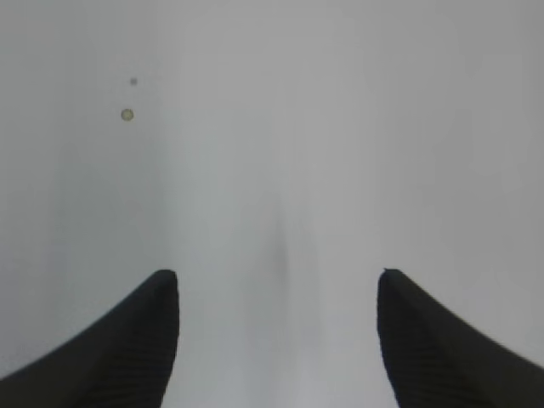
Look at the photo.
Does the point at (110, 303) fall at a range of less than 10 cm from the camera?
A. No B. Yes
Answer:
A
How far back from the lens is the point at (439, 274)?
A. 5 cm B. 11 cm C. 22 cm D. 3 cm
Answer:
C
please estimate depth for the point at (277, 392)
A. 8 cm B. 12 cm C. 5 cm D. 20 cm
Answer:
D
